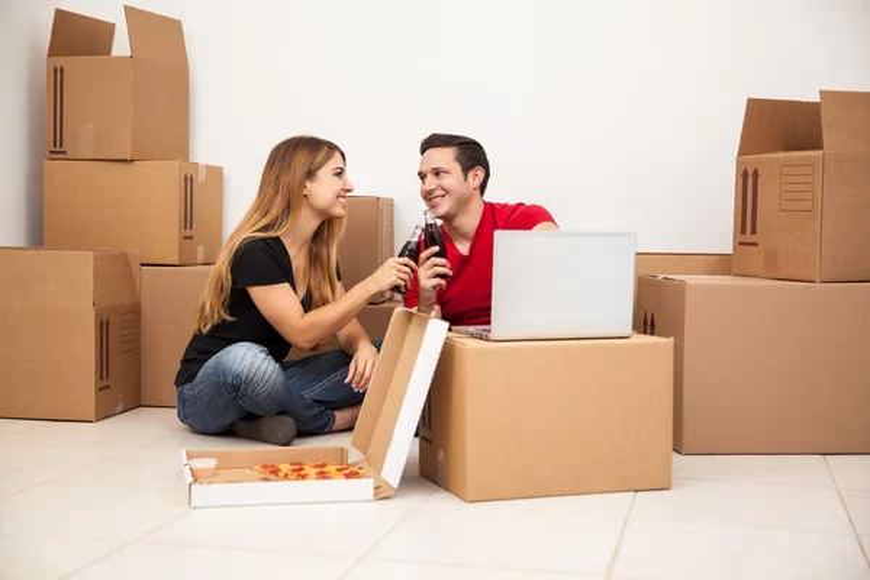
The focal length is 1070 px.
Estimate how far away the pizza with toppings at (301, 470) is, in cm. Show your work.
Opposite edges: (255, 472), (363, 472)
True size ≈ 22.1 cm
Size in the image = 363 - 255 = 108 px
Depth = focal length × true size / size in the image = 1070 × 22.1 / 108 = 219.0 cm
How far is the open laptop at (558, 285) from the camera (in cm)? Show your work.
Opposite edges: (461, 327), (632, 326)
True size ≈ 35.0 cm
Size in the image = √((632 - 461)² + (327 - 326)²) = 171 px
Depth = focal length × true size / size in the image = 1070 × 35.0 / 171 = 219.0 cm
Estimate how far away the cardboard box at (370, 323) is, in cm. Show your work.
Opposite edges: (285, 359), (401, 304)
True size ≈ 38.4 cm
Size in the image = √((401 - 285)² + (359 - 304)²) = 128 px
Depth = focal length × true size / size in the image = 1070 × 38.4 / 128 = 321.0 cm
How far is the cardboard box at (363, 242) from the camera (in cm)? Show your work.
Opposite edges: (350, 195), (350, 287)
True size ≈ 28.1 cm
Size in the image = 287 - 195 = 92 px
Depth = focal length × true size / size in the image = 1070 × 28.1 / 92 = 326.8 cm
